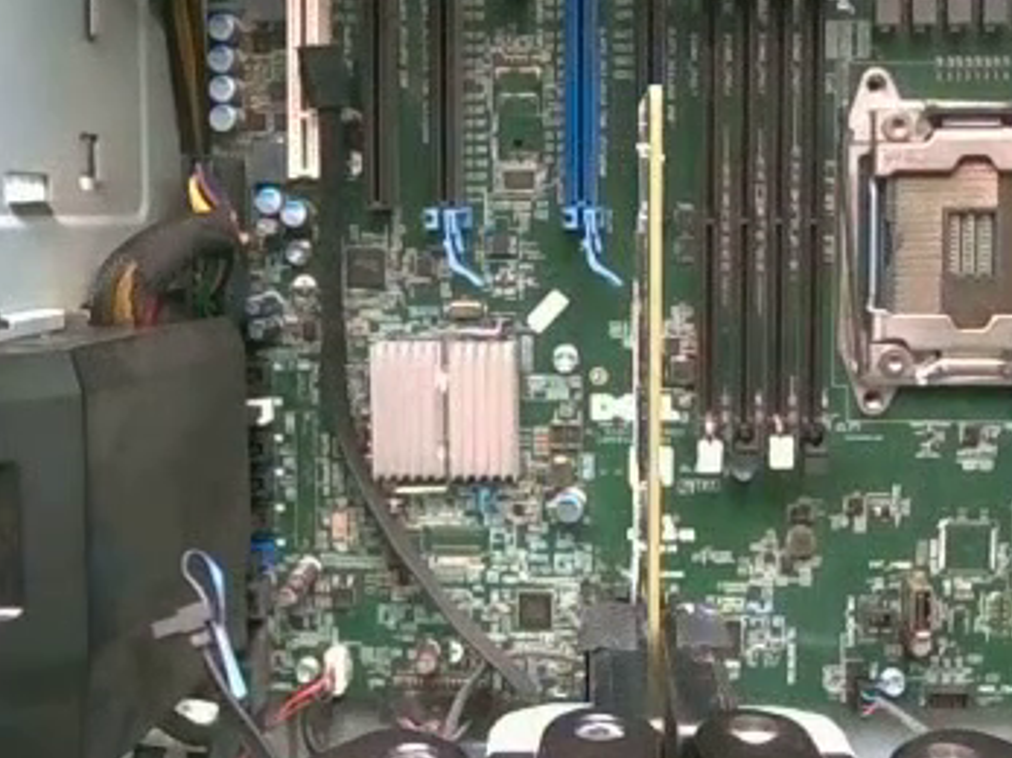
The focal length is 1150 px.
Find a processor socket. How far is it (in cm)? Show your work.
Position in the image: (972, 196)
Edges: (969, 384), (974, 102)
Apparent size = √((974 - 969)² + (384 - 102)²) = 282 px
Physical size ≈ 8.4 cm
Depth = focal length × physical size / apparent size = 1150 × 8.4 / 282 = 34.3 cm
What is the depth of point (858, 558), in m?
0.352
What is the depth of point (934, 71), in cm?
34.1
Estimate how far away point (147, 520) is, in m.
0.270
